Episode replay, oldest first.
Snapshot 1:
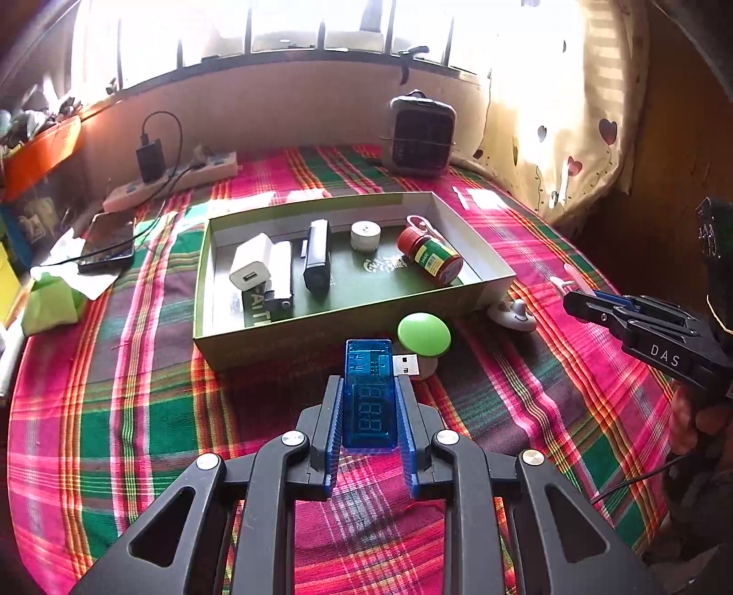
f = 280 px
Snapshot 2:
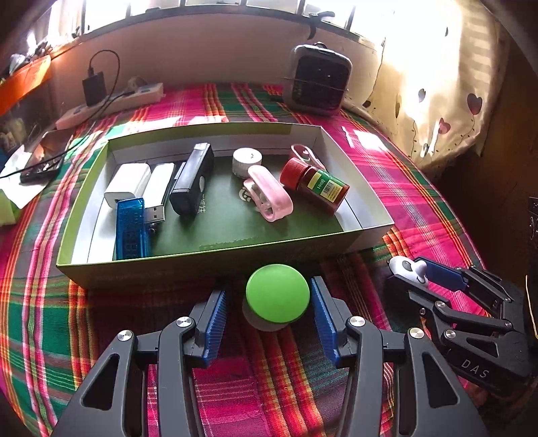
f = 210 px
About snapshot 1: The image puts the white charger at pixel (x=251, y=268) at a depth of 0.201 metres.
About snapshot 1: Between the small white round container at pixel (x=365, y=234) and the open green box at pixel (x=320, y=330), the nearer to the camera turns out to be the open green box.
